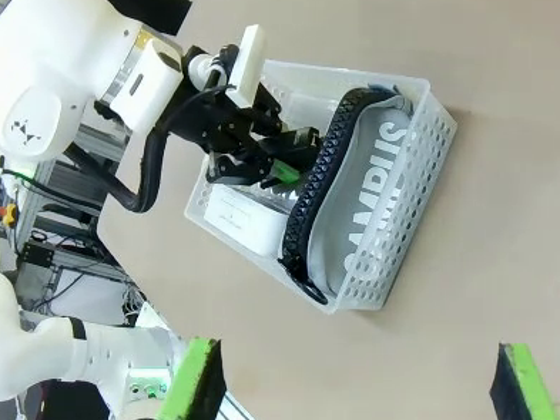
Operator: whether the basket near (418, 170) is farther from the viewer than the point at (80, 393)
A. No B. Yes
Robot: A
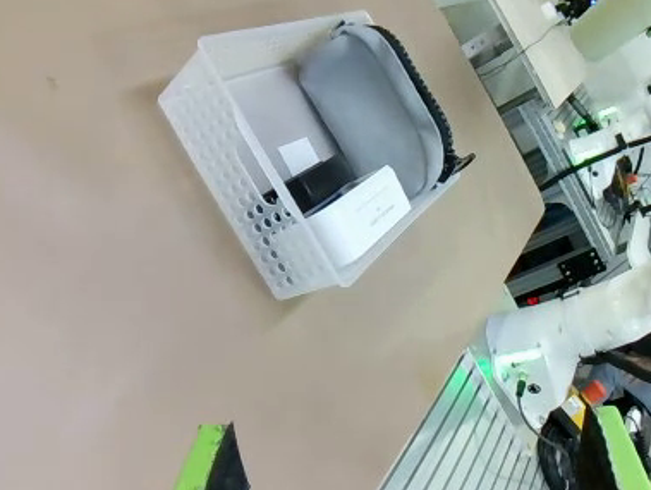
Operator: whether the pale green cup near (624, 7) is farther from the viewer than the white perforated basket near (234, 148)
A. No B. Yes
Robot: B
